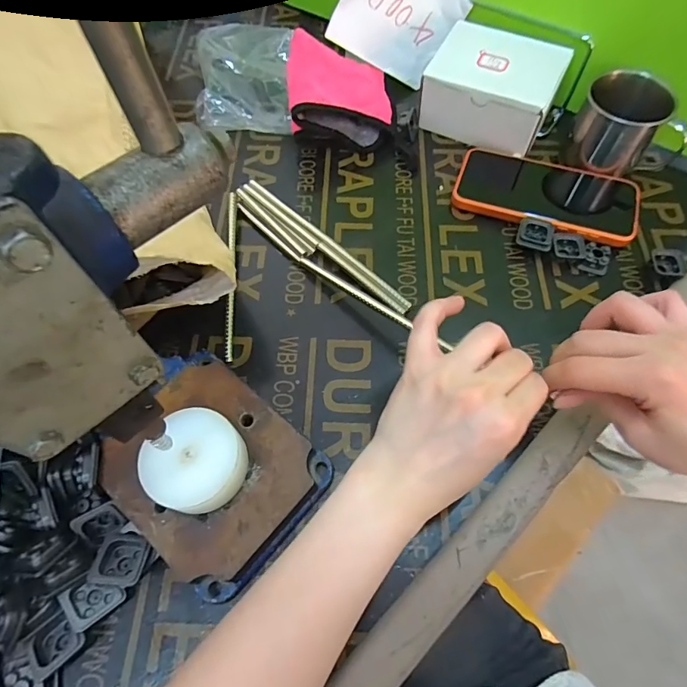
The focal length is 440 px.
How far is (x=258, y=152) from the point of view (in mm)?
458

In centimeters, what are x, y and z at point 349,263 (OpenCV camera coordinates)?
(0.6, -7.0, 38.8)

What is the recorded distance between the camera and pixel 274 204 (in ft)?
1.36

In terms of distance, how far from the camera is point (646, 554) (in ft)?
2.96

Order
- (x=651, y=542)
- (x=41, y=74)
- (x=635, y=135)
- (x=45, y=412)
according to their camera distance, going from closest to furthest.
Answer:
(x=45, y=412) < (x=41, y=74) < (x=635, y=135) < (x=651, y=542)

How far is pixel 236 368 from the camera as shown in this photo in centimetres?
35.5

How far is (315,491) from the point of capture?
0.999 ft

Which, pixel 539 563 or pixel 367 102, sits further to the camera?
pixel 539 563

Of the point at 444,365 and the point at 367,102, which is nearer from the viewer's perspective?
the point at 444,365

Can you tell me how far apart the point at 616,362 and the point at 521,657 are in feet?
1.02

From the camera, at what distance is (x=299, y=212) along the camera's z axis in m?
0.42

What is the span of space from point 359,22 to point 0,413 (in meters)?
0.48

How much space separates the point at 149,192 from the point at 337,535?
0.19m

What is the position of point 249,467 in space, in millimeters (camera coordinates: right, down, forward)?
(-62, 81, 291)

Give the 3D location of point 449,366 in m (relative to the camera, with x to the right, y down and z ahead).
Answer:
(0.059, 0.013, 0.250)

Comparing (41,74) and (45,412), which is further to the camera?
(41,74)

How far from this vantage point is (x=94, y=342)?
0.446 feet

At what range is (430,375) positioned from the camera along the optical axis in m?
0.25

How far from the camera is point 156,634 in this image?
277 millimetres

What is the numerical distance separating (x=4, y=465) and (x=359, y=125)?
404 mm

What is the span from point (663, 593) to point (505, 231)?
896 mm

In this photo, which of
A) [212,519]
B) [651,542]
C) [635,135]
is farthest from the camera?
[651,542]

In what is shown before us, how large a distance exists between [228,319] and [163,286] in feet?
0.19
